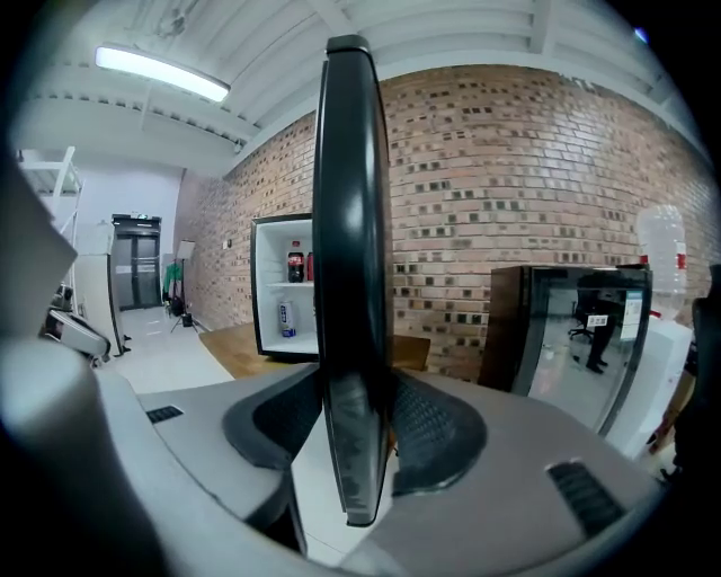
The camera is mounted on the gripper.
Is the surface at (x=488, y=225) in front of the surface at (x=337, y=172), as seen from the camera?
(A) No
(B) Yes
A
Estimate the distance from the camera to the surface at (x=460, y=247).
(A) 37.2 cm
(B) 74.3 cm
B
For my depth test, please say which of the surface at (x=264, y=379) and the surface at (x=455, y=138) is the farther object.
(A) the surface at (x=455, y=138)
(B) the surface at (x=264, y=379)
A
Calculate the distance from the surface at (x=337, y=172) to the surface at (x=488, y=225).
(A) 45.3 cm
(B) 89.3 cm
B
